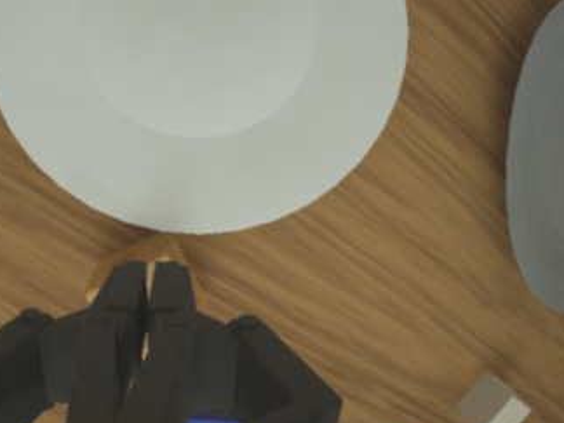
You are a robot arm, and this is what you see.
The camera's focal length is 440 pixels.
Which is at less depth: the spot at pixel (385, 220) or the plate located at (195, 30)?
the plate located at (195, 30)
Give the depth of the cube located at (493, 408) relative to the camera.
~29.4 cm
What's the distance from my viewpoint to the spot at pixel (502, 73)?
~26.1 cm
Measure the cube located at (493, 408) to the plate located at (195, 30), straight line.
~33.2 cm
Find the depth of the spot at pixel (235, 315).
~25.9 cm
